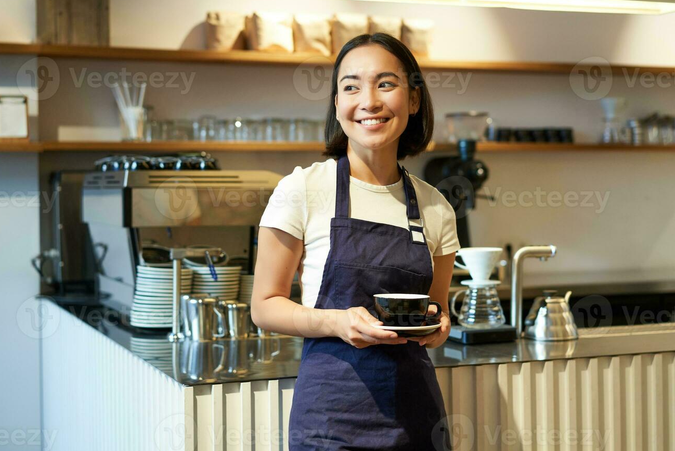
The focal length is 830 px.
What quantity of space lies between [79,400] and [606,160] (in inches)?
150

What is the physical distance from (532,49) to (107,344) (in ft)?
11.8

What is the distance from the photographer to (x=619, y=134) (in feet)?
17.4

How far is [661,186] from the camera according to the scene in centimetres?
562

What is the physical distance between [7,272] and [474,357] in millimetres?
2552

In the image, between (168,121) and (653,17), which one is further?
(653,17)

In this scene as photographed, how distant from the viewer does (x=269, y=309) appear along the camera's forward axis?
1585 millimetres

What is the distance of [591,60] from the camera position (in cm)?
529

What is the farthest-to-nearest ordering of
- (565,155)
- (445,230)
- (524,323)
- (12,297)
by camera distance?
1. (565,155)
2. (12,297)
3. (524,323)
4. (445,230)

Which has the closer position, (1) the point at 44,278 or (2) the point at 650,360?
(2) the point at 650,360

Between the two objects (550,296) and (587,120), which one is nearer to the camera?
(550,296)

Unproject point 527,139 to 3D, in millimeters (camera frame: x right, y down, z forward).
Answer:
(1146, -517, 5011)

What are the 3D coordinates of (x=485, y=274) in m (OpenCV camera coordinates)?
(0.44, 0.15, 2.49)

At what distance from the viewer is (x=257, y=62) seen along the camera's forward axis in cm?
440

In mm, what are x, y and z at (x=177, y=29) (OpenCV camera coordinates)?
(-871, -1067, 4539)

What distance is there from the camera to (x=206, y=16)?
15.0 feet

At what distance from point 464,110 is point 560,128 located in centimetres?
65

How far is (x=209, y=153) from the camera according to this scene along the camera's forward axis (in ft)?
15.0

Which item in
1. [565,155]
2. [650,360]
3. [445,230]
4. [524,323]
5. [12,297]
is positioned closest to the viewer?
[445,230]

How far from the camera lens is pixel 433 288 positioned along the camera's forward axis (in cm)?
177

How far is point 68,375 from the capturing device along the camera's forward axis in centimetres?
326

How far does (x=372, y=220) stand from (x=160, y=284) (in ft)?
4.13

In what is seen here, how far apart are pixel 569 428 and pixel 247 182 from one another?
134cm
